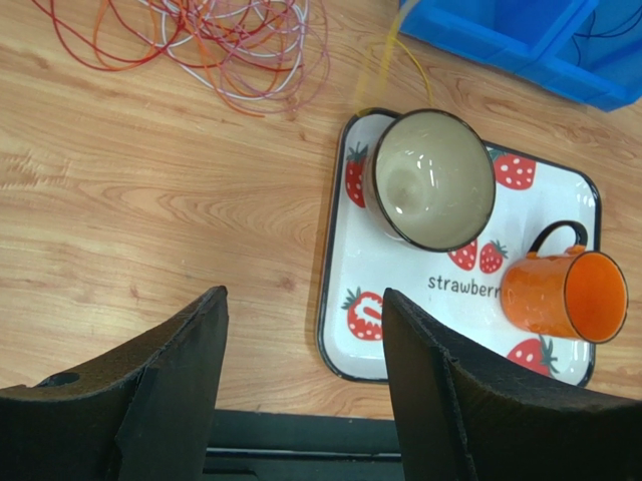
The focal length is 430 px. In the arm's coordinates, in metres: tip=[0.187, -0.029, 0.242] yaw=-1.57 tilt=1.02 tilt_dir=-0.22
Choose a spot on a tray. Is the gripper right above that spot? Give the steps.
Tray: at (373, 263)
Spot straight below the gripper: (210, 290)
Offset right in the image ≈ 0.157 m
Offset up in the image ≈ 0.029 m
Image right, in the arm's axes = (cos(yaw), sin(yaw)) = (cos(-1.57), sin(-1.57)) = (0.001, -1.000)
Image up, in the arm's axes = (-sin(yaw), cos(yaw)) = (1.000, 0.001)
Move = offset right × image right + offset up × image up = 0.157 × (0.001, -1.000) + 0.029 × (1.000, 0.001) = (0.029, -0.157) m
New position = tip + move = (0.187, -0.029) + (0.029, -0.157) = (0.216, -0.186) m
Distance to move = √(0.029² + (-0.157)²) = 0.160 m
Lined up (within 0.02 m)? 0.160 ≥ 0.02, so no
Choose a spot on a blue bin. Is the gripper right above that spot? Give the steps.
Blue bin: at (453, 29)
Spot straight below the gripper: (210, 290)
Offset right in the image ≈ 0.220 m
Offset up in the image ≈ 0.260 m
Image right, in the arm's axes = (cos(yaw), sin(yaw)) = (cos(-1.57), sin(-1.57)) = (0.001, -1.000)
Image up, in the arm's axes = (-sin(yaw), cos(yaw)) = (1.000, 0.001)
Move = offset right × image right + offset up × image up = 0.220 × (0.001, -1.000) + 0.260 × (1.000, 0.001) = (0.260, -0.220) m
New position = tip + move = (0.187, -0.029) + (0.260, -0.220) = (0.447, -0.249) m
Distance to move = √(0.260² + (-0.220)²) = 0.341 m
Lined up (within 0.02 m)? 0.341 ≥ 0.02, so no
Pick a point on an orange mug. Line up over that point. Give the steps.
Orange mug: at (563, 298)
Spot straight below the gripper: (210, 290)
Offset right in the image ≈ 0.311 m
Offset up in the image ≈ -0.002 m
Image right, in the arm's axes = (cos(yaw), sin(yaw)) = (cos(-1.57), sin(-1.57)) = (0.001, -1.000)
Image up, in the arm's axes = (-sin(yaw), cos(yaw)) = (1.000, 0.001)
Move = offset right × image right + offset up × image up = 0.311 × (0.001, -1.000) + (-0.002) × (1.000, 0.001) = (-0.002, -0.311) m
New position = tip + move = (0.187, -0.029) + (-0.002, -0.311) = (0.185, -0.340) m
Distance to move = √((-0.002)² + (-0.311)²) = 0.311 m
Lined up to begin with (within 0.02 m)? 0.311 ≥ 0.02, so no
